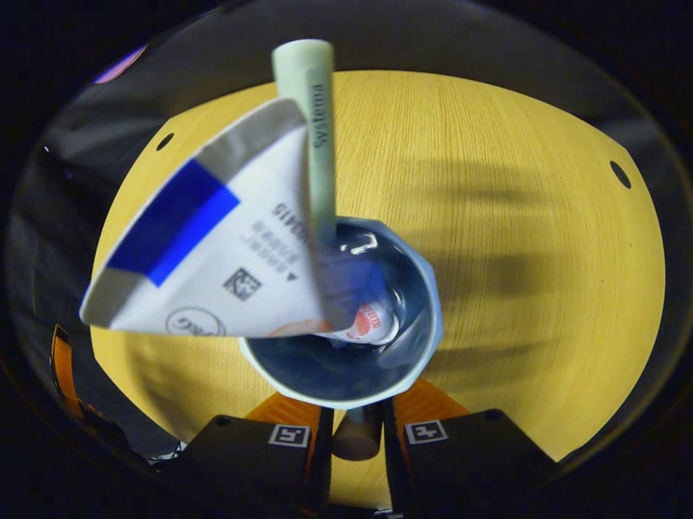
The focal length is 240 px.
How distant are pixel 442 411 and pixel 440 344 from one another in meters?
0.084

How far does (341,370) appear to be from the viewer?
93 mm

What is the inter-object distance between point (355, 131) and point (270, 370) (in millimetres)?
255

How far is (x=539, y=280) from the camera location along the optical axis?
14.2cm

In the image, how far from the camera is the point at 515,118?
18.2 centimetres

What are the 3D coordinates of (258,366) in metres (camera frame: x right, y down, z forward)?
(-0.032, 0.043, 0.069)

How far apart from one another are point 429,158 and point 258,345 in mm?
216

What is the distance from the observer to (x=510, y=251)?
0.153 metres

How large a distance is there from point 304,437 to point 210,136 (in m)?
0.448

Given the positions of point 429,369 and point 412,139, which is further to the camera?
point 412,139

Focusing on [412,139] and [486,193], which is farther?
[412,139]

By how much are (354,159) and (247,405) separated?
0.291 meters

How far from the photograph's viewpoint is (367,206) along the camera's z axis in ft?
0.630

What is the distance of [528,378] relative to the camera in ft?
0.403

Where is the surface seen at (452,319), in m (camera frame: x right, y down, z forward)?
(0.078, 0.050, 0.152)

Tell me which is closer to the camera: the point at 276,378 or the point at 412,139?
the point at 276,378

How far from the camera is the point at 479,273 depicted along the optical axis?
15.6 cm

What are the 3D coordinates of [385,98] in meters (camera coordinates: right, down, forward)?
(0.046, -0.235, 0.224)

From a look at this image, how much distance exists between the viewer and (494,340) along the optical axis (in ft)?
0.460

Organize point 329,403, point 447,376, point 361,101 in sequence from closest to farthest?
point 329,403 < point 447,376 < point 361,101

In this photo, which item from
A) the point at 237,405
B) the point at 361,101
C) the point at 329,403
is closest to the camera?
the point at 329,403

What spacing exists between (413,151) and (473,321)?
0.182m

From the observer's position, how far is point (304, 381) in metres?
0.078
